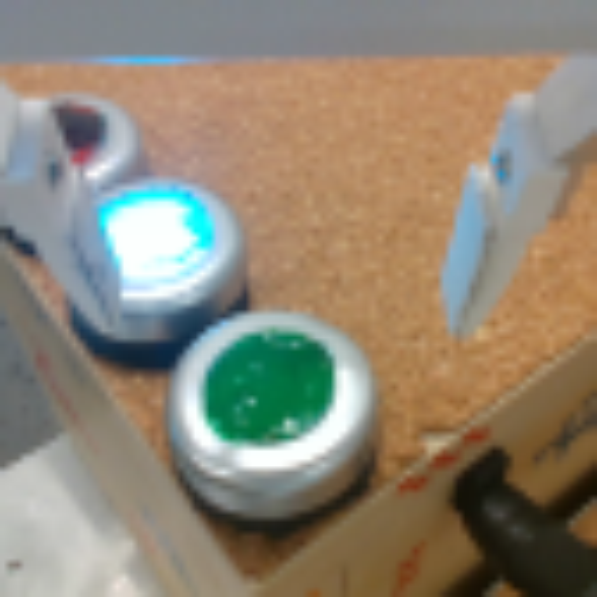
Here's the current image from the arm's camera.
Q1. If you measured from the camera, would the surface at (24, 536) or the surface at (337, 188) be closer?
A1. That would be the surface at (337, 188).

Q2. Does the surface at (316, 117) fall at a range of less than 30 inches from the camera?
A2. Yes

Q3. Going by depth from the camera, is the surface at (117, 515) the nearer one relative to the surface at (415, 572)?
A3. No

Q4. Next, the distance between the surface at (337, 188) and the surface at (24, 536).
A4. That's roughly 20.2 inches.

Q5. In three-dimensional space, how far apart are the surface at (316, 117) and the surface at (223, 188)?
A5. Somewhere around 2.7 inches.

